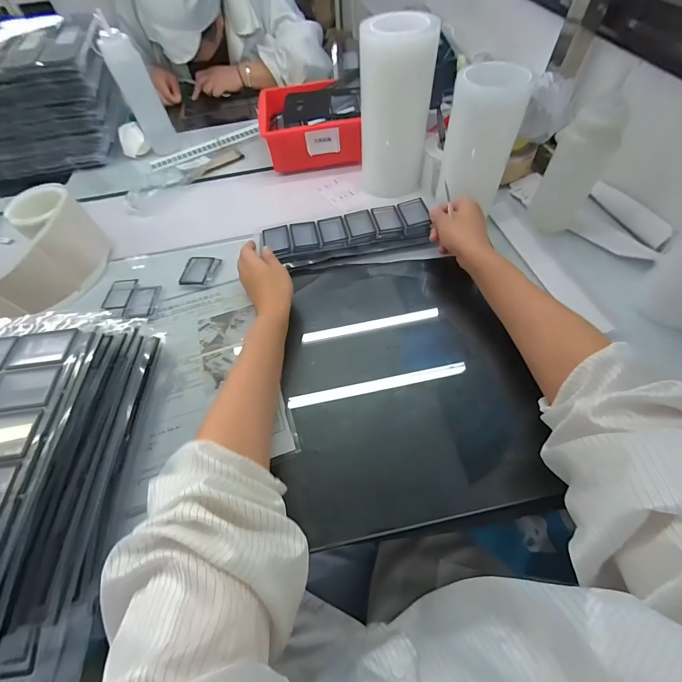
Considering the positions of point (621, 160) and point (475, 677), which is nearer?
point (475, 677)

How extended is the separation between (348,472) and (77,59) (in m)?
0.904

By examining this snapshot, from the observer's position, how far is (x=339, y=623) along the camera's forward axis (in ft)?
1.250

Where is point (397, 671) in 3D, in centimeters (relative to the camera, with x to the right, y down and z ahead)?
(4.3, 25.2, 24.4)

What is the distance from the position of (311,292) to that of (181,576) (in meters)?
0.382

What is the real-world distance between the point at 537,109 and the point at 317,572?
762mm

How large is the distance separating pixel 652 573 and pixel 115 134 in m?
1.071

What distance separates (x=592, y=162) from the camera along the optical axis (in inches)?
17.89

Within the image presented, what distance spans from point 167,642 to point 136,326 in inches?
13.14

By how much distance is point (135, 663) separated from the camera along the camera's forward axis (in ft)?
0.576

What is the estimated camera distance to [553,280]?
0.459 m

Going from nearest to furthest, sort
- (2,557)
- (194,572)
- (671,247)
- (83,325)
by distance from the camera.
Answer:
(194,572)
(2,557)
(83,325)
(671,247)

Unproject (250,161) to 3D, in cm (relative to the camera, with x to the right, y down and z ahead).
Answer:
(-20.6, -40.8, 72.5)

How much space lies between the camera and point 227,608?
19.3cm

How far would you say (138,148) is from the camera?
0.732m

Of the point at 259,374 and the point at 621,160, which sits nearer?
the point at 259,374

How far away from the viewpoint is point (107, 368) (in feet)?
1.160

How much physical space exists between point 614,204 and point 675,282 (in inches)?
7.04

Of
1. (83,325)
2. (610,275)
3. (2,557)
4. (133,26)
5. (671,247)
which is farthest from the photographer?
(133,26)

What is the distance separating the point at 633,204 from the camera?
49.1cm

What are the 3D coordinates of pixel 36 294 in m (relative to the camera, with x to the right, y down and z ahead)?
(-0.449, -0.068, 0.470)

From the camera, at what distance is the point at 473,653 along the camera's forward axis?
238 mm

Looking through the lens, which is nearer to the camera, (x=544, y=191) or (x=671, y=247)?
(x=671, y=247)
